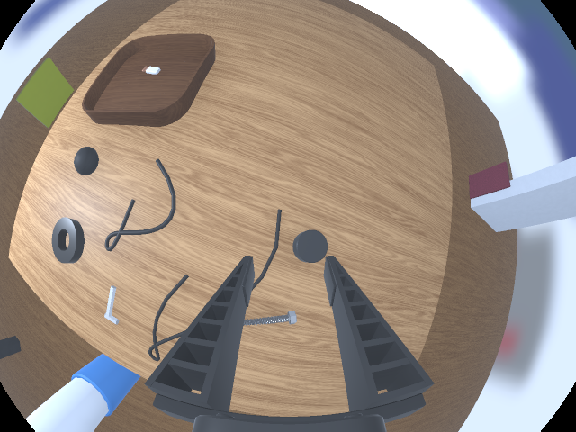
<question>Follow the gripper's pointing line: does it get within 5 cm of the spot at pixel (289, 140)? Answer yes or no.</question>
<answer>no</answer>
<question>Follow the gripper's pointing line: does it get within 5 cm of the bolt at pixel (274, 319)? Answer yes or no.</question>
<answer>no</answer>
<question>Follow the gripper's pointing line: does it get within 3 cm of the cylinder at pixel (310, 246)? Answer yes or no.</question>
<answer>no</answer>
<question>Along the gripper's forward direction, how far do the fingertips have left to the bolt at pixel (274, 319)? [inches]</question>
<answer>1.9 in</answer>
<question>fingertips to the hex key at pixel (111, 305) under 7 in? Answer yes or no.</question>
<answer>no</answer>
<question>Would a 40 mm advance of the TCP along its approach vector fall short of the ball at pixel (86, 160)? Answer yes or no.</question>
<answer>yes</answer>
